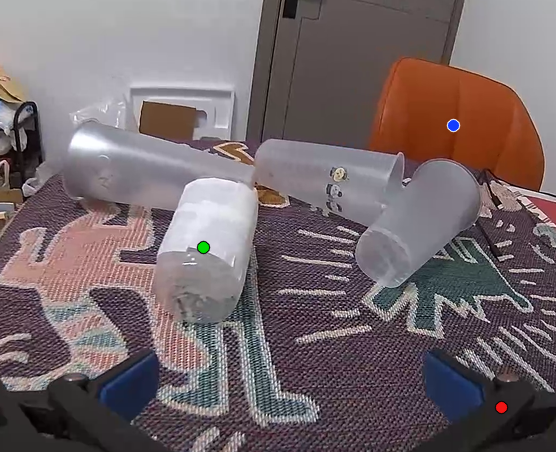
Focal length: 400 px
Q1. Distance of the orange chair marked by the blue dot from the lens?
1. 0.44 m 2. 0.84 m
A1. 2. 0.84 m

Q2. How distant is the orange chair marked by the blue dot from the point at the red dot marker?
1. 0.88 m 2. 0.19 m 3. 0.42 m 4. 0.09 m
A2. 1. 0.88 m

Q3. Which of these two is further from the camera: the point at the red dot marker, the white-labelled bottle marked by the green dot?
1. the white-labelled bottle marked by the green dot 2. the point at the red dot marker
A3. 1. the white-labelled bottle marked by the green dot

